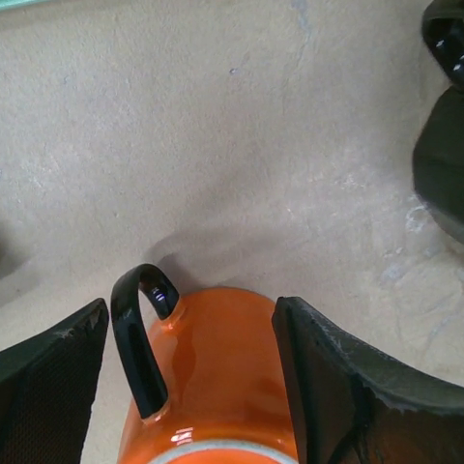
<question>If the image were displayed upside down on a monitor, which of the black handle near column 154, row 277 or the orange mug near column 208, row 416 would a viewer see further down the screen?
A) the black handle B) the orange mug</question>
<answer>A) the black handle</answer>
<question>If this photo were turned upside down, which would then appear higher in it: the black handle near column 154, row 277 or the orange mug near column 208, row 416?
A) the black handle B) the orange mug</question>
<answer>B) the orange mug</answer>
